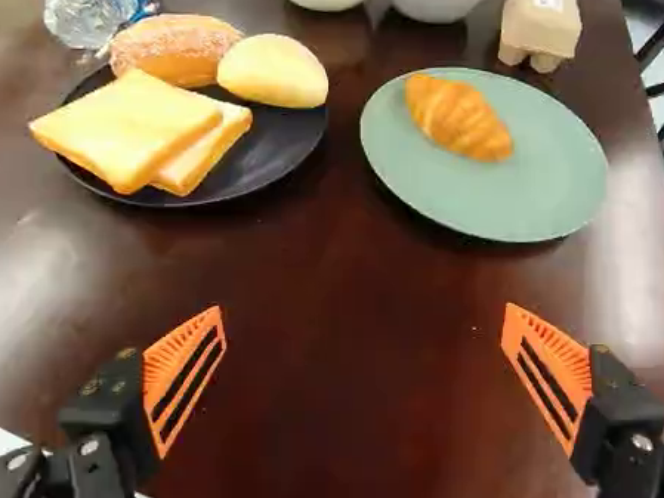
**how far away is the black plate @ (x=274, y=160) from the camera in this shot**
34.0 cm

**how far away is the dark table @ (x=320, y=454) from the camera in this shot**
21.9 cm

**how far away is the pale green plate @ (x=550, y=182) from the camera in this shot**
33.4 cm

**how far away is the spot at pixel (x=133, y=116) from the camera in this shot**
31.4 cm

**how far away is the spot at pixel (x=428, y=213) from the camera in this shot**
29.9 cm

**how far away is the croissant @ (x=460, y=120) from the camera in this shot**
33.8 cm

